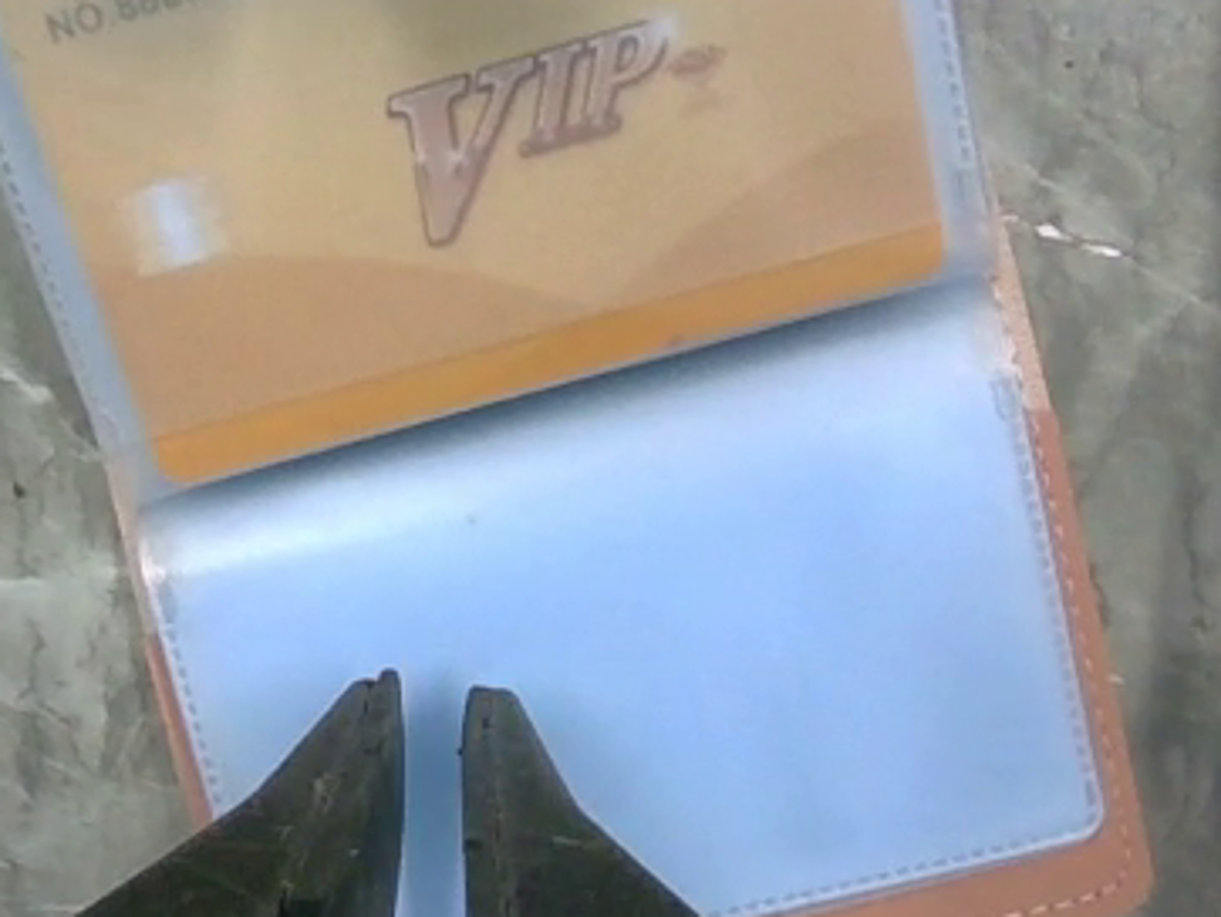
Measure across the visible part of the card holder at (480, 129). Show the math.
True span ≈ 9.5 cm
Edge pixels: (91, 421), (987, 225)
Span in the image = √((987 − 91)² + (421 − 225)²) = 917 px
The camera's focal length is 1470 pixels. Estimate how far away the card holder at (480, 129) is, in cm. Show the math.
Distance = focal length × true span ÷ span in the image = 1470 × 9.5 ÷ 917 = 15.2 cm
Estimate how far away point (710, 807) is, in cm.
16.1
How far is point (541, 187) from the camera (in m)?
0.15
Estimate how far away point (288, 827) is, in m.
0.10
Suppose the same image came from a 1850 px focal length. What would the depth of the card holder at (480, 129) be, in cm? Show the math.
Distance = focal length × true span ÷ span in the image = 1850 × 9.5 ÷ 917 = 19.2 cm
